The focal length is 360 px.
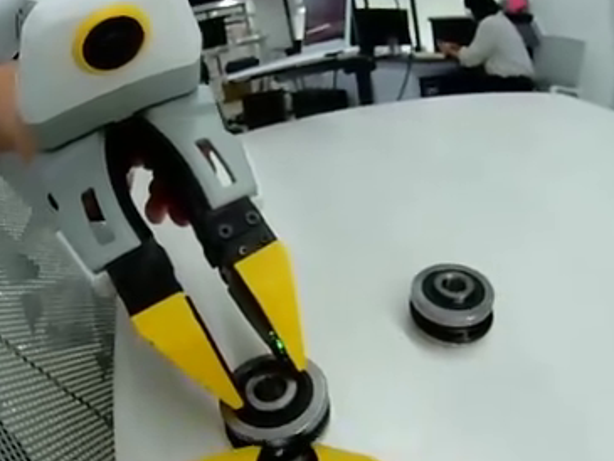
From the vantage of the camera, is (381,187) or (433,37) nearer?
(381,187)

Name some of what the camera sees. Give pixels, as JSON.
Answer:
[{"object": "rubber ring", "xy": [315, 408]}]

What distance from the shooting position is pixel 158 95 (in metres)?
0.115

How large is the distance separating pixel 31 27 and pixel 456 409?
0.668 ft

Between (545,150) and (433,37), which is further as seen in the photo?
(433,37)

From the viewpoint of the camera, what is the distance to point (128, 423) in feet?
0.429

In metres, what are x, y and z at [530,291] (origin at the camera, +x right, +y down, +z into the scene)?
(0.129, 0.031, 0.173)

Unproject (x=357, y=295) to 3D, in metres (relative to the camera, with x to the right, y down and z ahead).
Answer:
(0.028, 0.035, 0.192)

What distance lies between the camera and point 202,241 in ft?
0.439

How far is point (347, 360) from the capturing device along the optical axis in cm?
15.3

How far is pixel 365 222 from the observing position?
26.2 cm

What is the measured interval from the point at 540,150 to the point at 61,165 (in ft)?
1.577

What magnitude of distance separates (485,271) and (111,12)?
22.0cm

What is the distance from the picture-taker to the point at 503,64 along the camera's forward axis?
163.4 cm

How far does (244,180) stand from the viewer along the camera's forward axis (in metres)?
0.136

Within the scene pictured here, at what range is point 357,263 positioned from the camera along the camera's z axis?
0.720 ft

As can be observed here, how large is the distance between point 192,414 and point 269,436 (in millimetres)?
48

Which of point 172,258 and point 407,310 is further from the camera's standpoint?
point 172,258
